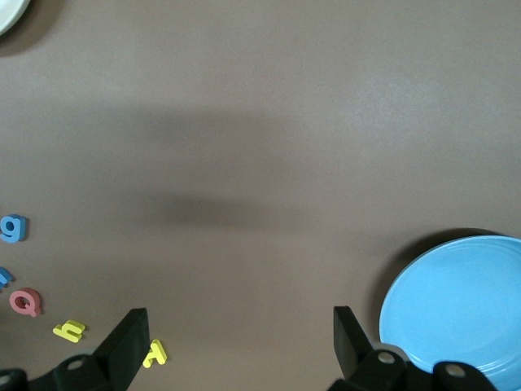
left or right from the fingertips to the blue plate at pixel <451, 309>	Right.
the blue plate at pixel <451, 309> offset from the gripper tips along pointing direction	6.7 in.
